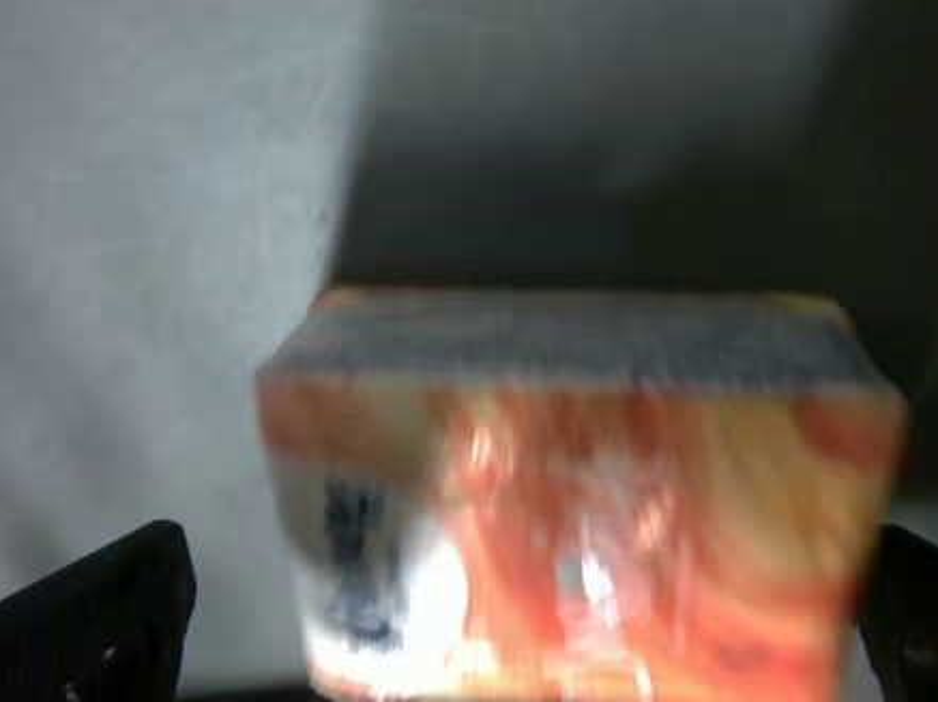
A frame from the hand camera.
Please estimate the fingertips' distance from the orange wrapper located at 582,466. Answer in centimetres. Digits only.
3
